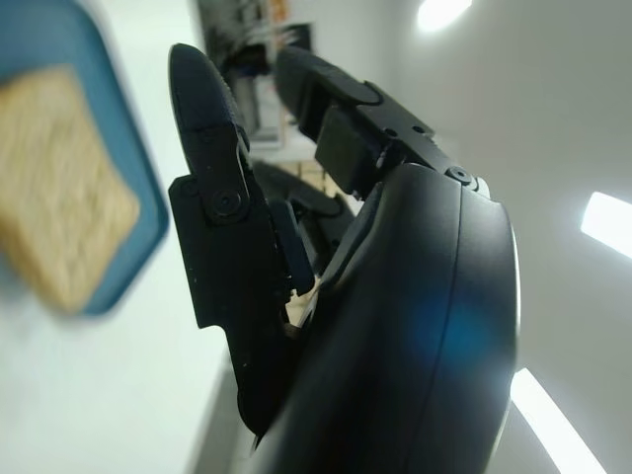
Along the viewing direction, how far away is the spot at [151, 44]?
Approximately 14.1 in
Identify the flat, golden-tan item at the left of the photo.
It looks like a slice of bread or toast.
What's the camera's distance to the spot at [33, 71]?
Approximately 7.2 in
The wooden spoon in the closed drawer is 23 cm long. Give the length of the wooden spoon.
23 cm
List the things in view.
A black robot gripper, a slice of bread on a blue tray or plate, a white table surface, and bright ceiling lights are in view.
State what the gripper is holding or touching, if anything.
Nothing
